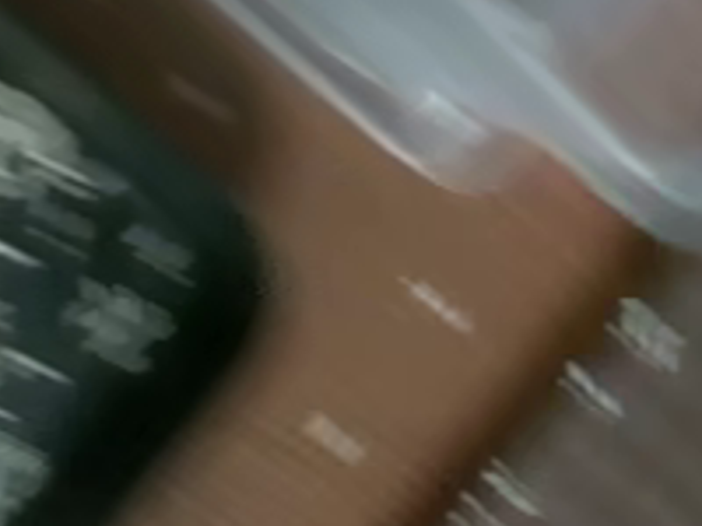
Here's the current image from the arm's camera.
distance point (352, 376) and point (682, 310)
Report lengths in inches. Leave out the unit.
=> 4.0
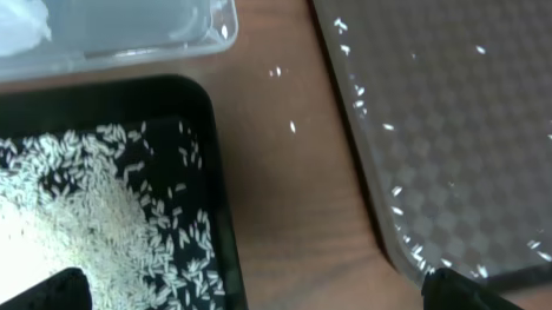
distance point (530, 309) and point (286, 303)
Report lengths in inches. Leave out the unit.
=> 6.2
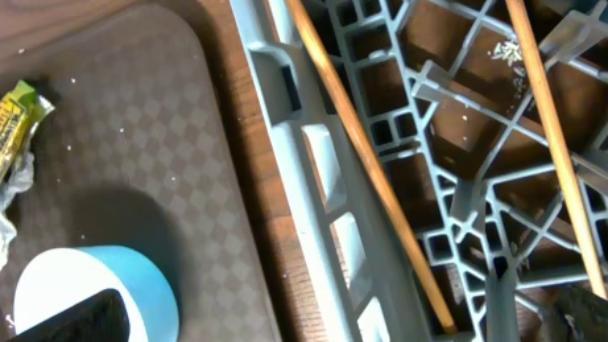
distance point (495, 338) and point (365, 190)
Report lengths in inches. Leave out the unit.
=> 3.3
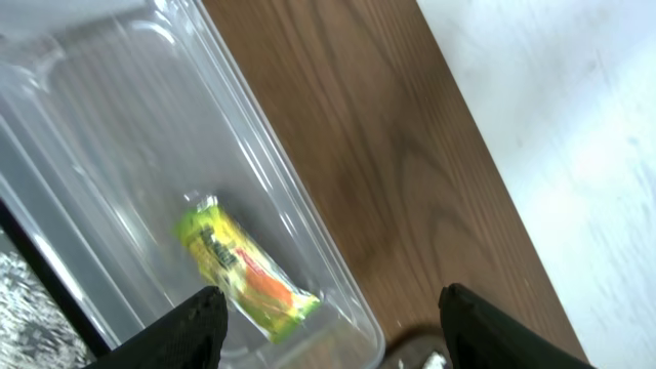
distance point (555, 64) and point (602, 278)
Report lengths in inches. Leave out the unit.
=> 9.5
